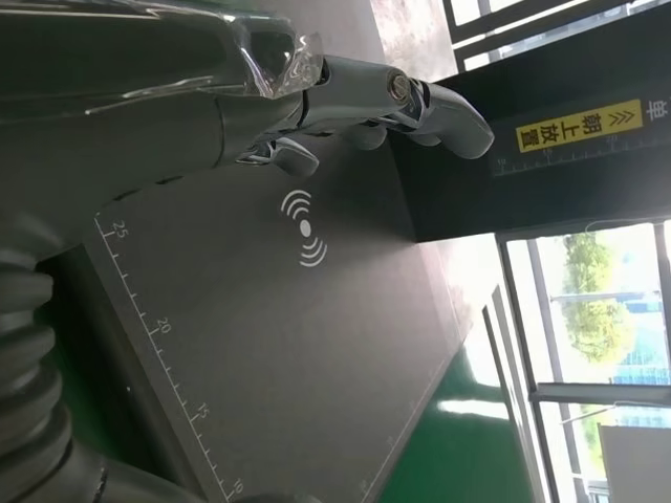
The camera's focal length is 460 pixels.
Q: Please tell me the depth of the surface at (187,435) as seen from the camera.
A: ~224mm
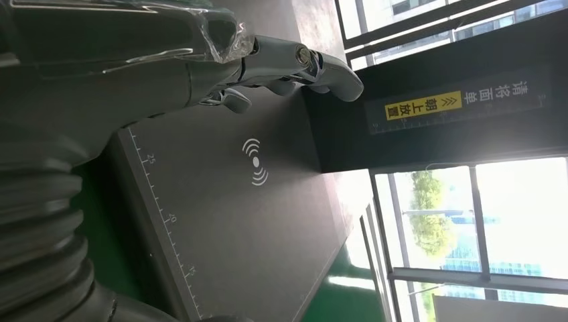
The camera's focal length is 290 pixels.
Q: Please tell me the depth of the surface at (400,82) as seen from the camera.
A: ~381mm
